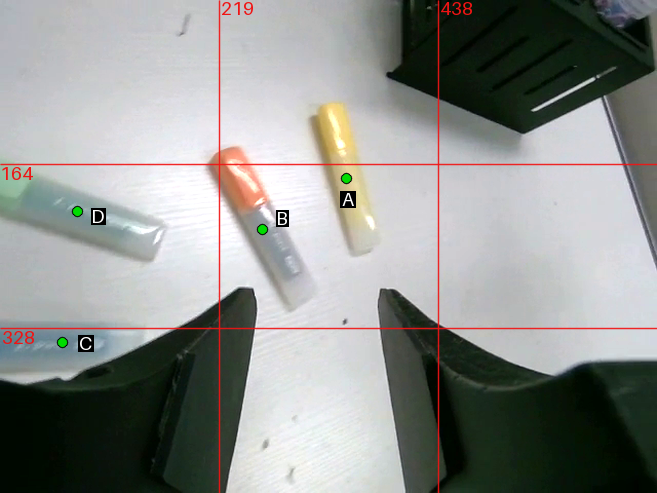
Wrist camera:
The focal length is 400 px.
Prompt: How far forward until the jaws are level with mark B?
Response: 4.1 in.

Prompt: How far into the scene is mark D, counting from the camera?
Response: 8.9 in.

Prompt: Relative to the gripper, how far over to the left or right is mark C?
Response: Left: 5.5 in.

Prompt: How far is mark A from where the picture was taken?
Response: 12.3 in.

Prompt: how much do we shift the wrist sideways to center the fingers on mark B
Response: Left: 1.6 in.

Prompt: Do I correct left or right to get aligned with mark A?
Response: Right.

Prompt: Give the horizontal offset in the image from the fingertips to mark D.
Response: Left: 5.5 in.

